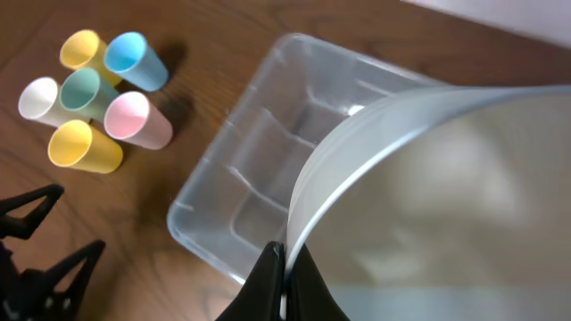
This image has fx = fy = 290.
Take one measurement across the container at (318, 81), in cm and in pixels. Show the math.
Physical size ≈ 28.1 cm
Opposite edges: (179, 242), (367, 56)
Size in the image = sqrt((367 - 179)^2 + (242 - 56)^2) = 264 px
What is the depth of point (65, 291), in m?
0.287
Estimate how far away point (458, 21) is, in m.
0.449
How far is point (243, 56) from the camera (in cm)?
51.6
